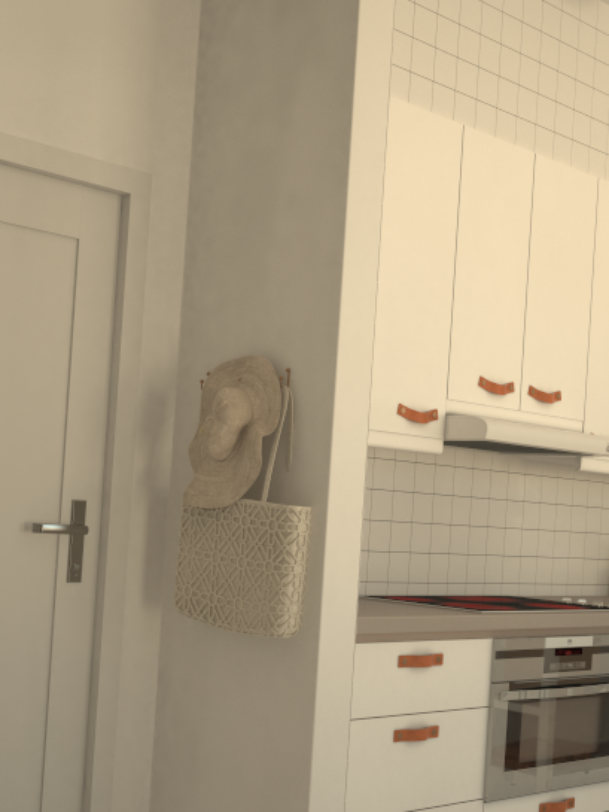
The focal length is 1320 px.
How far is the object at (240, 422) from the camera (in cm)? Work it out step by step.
Endpoints: (252, 355), (218, 507)
Actual size: about 38.7 cm
Size in the image = sqrt((252 - 218)^2 + (507 - 355)^2) = 156 px
Distance = focal length * actual size / size in the image = 1320 * 38.7 / 156 = 327.5 cm
